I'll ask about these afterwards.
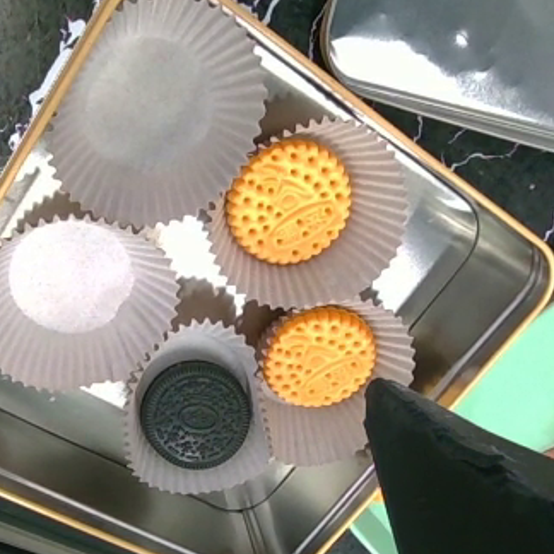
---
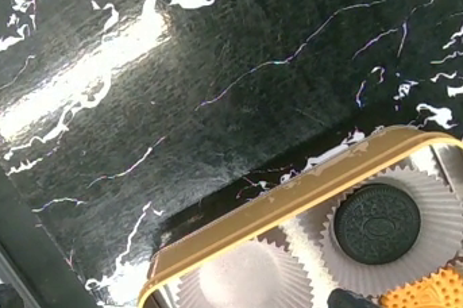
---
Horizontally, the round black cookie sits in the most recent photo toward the right.
